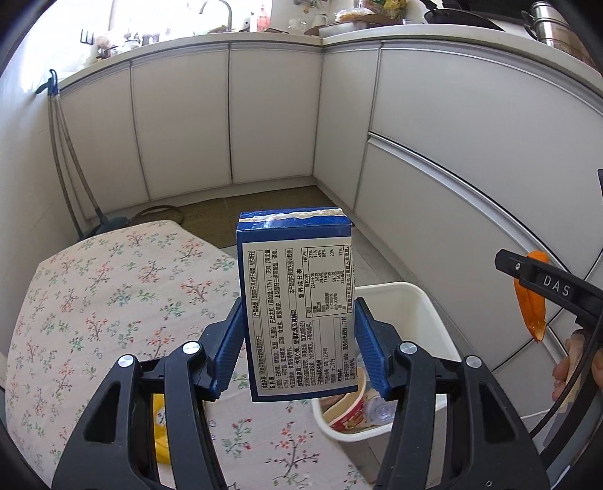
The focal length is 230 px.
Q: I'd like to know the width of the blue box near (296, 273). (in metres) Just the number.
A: 0.051
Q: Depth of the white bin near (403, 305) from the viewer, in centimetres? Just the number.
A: 38.3
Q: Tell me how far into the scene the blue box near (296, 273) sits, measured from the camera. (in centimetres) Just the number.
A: 10.3
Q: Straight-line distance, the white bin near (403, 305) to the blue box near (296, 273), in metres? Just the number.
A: 0.349
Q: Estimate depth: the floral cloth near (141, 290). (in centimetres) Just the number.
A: 32.3
